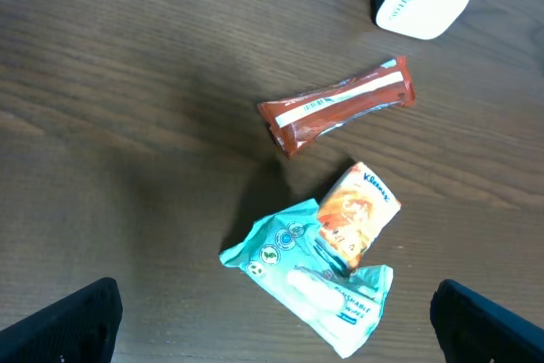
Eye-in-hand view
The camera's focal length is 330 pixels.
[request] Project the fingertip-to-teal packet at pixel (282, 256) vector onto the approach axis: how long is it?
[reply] 9.7 cm.
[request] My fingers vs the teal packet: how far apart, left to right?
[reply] Right 0.5 cm.
